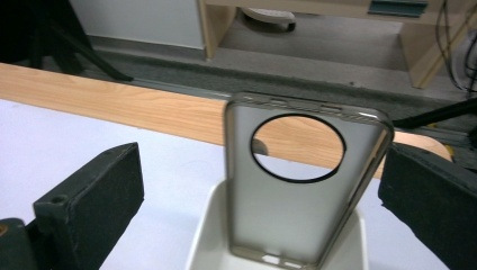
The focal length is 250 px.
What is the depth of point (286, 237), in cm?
19.0
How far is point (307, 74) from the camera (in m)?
1.398
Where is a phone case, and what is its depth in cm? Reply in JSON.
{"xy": [288, 213], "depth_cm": 17.0}
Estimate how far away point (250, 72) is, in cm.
142.7
